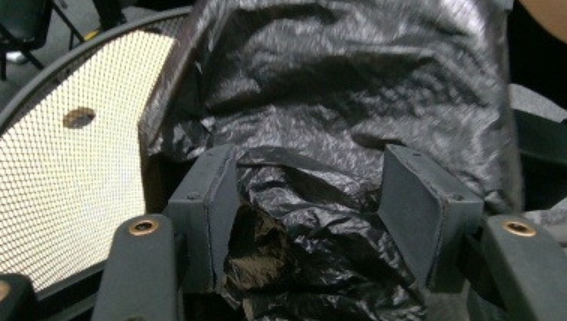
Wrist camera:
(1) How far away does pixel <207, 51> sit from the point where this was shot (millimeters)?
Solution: Approx. 128 mm
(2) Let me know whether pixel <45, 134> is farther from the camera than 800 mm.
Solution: No
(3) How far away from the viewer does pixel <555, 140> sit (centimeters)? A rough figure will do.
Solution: Approx. 43 cm
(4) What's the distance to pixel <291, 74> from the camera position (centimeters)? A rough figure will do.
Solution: Approx. 13 cm
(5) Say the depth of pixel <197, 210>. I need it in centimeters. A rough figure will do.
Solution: Approx. 7 cm
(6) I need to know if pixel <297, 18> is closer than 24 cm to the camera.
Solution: Yes
